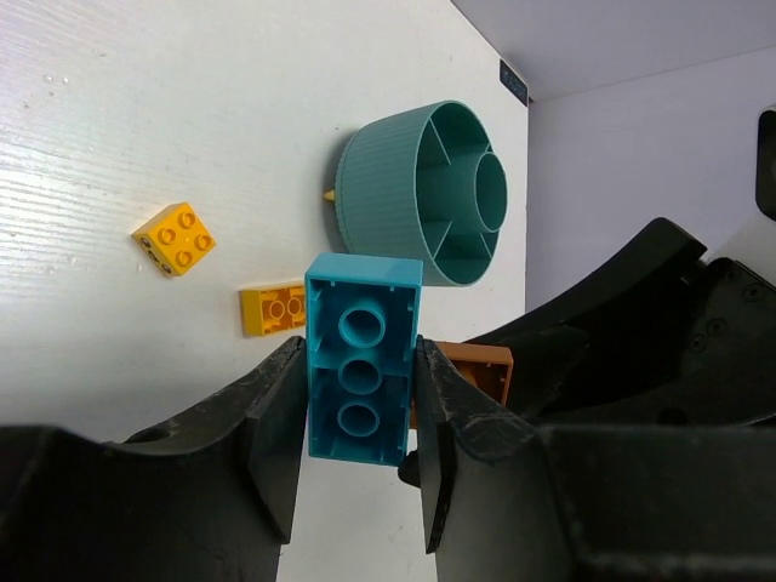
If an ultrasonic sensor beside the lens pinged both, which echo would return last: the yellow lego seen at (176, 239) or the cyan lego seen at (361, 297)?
the yellow lego

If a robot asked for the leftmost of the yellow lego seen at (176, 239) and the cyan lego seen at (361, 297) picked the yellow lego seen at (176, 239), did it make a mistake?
no

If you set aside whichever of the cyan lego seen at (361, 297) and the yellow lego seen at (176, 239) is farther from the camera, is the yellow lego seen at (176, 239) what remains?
no

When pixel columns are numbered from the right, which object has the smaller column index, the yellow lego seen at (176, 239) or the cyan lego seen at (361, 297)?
the cyan lego

